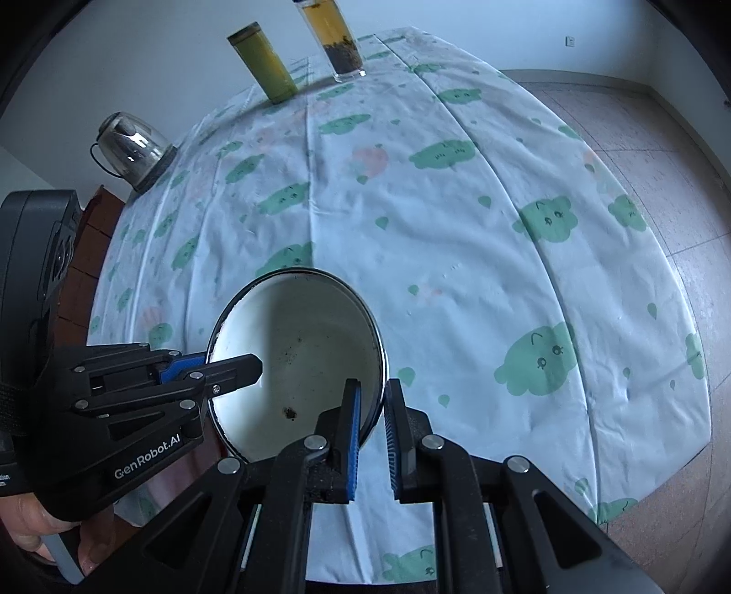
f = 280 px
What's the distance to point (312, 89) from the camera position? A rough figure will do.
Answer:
roughly 0.38 meters
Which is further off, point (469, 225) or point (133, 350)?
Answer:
point (469, 225)
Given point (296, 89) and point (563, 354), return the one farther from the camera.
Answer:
point (296, 89)
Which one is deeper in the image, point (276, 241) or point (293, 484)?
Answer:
point (276, 241)
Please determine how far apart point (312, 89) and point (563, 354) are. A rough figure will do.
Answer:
roughly 0.54 meters
